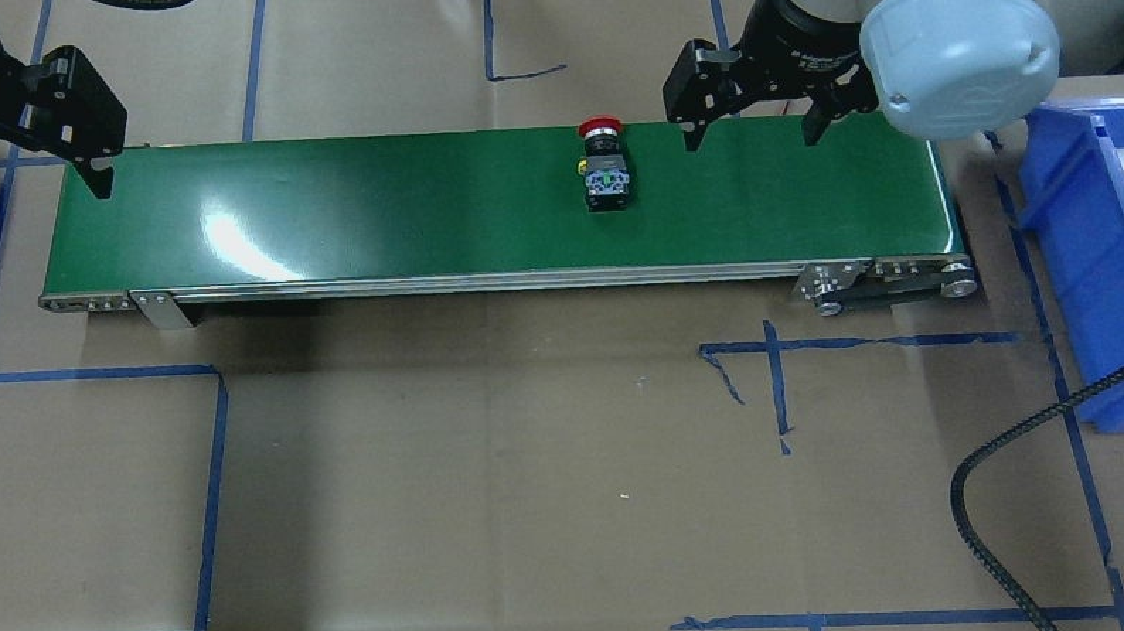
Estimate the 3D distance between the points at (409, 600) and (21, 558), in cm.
33.0
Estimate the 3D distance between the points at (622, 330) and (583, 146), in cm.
16.7
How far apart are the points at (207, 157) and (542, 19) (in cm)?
38.8
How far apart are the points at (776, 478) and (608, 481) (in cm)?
14.0
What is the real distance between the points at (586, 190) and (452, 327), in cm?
17.1
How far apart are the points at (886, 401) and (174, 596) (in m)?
0.62
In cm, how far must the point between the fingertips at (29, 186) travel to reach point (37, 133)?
7.9
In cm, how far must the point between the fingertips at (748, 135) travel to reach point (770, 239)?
12.0
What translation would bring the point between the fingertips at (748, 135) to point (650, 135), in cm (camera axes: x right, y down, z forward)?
-4.9, -3.4, 14.0
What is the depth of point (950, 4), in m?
0.43
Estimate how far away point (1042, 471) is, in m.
0.82
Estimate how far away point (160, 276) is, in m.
0.86
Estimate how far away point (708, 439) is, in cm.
84.4
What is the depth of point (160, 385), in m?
0.90
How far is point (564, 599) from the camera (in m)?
0.80
